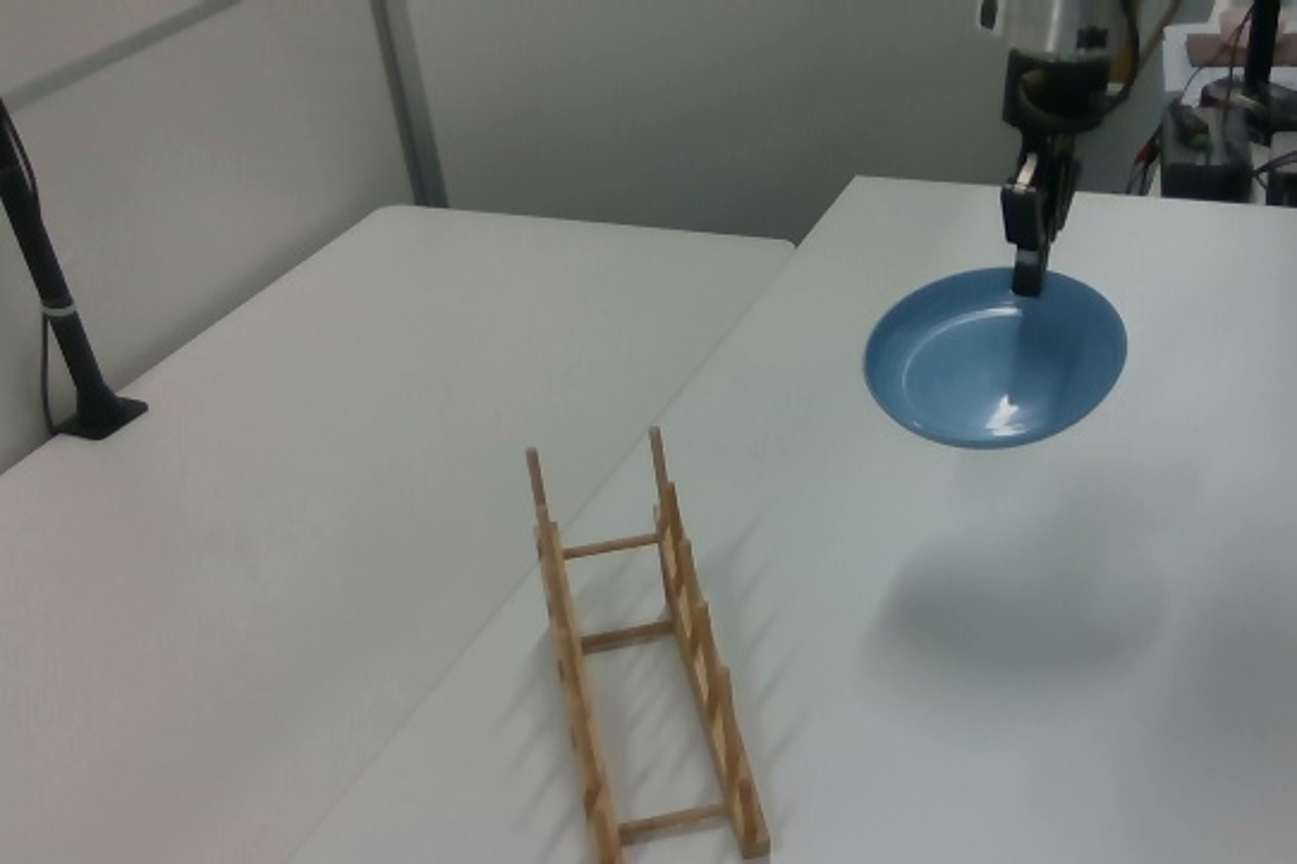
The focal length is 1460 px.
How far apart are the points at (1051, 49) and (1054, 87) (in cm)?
2.8
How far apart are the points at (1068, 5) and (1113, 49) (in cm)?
5.0
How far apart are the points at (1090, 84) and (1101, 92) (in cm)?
1.7
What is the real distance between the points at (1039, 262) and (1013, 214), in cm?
6.3
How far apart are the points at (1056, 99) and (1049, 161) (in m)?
0.046
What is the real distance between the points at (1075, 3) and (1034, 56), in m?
0.050
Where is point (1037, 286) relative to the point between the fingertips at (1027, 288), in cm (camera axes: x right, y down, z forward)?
0.5, 0.1, -1.4
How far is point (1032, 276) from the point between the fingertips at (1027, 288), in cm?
2.3
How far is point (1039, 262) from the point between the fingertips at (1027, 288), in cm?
2.8
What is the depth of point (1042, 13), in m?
1.033
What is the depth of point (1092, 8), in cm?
102.5
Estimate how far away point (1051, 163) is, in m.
1.094
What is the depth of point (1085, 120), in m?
1.072
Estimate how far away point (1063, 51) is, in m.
1.039
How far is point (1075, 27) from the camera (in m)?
1.031
